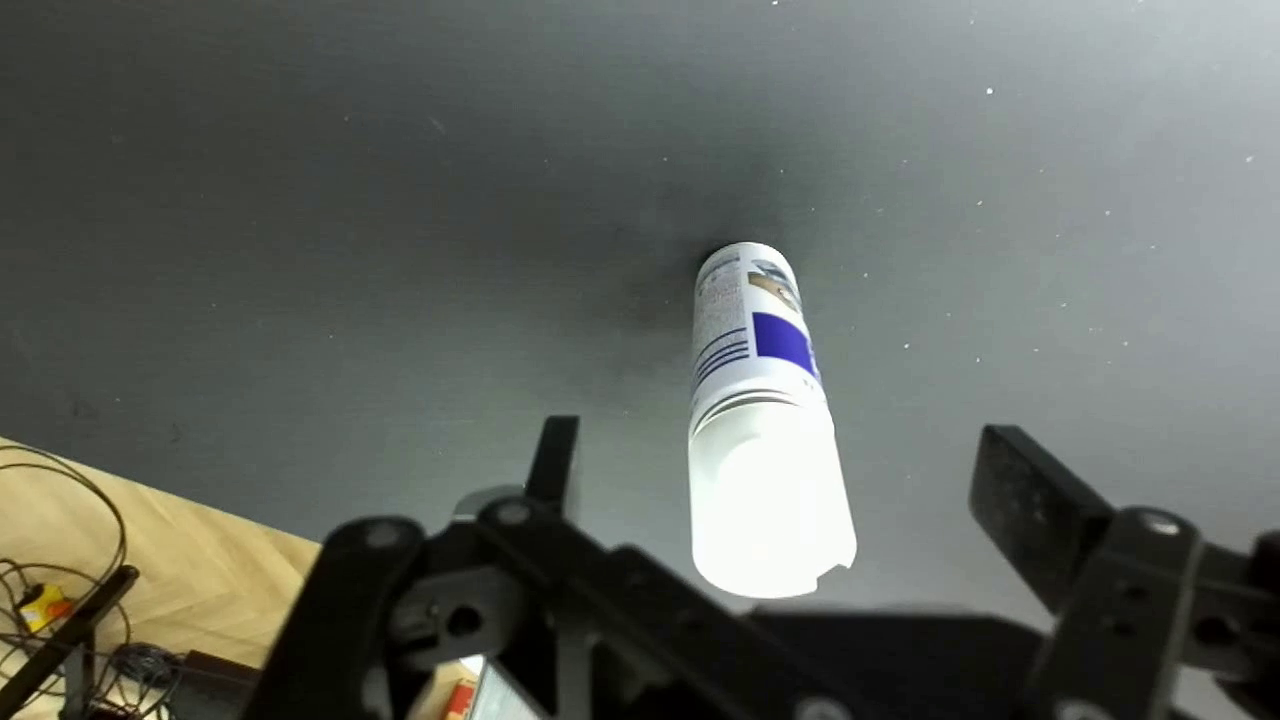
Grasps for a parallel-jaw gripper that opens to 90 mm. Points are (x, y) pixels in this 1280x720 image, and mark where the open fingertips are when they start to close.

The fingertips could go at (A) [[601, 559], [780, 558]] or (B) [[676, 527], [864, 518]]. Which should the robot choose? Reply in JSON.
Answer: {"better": "B", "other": "slips"}

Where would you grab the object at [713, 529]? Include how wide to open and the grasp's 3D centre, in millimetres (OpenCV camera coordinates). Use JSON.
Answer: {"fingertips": [[659, 486], [881, 484]], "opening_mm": 89, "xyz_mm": [51, 49, 297]}

